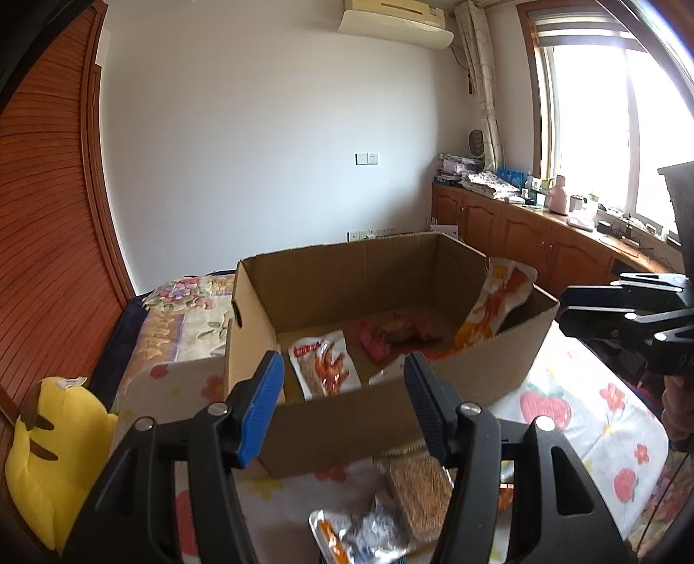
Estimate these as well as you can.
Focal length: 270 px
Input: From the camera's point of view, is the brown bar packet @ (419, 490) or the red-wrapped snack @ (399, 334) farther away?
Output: The red-wrapped snack
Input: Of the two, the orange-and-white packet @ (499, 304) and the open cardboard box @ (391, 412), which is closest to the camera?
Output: The open cardboard box
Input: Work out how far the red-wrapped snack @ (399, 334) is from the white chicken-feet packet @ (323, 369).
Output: 10.9 cm
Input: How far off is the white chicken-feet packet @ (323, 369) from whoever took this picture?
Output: 29.5 cm
